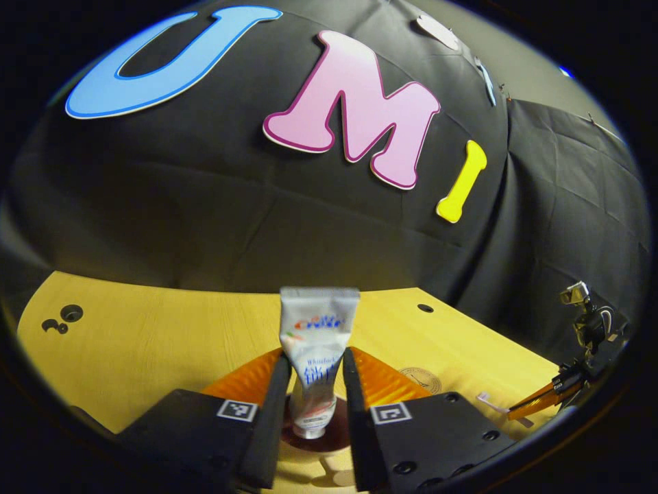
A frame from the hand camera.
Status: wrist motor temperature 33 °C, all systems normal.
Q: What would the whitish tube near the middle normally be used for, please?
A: Cleaning teeth
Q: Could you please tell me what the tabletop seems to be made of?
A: Light-coloured wood
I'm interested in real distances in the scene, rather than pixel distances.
Q: Based on this photo, what's the distance between the point at (471, 381) and the point at (395, 229)?
A: 40.1cm
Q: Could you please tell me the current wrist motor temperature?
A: The wrist motor temperature is 33 °C.
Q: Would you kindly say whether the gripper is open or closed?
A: Closed on a tube
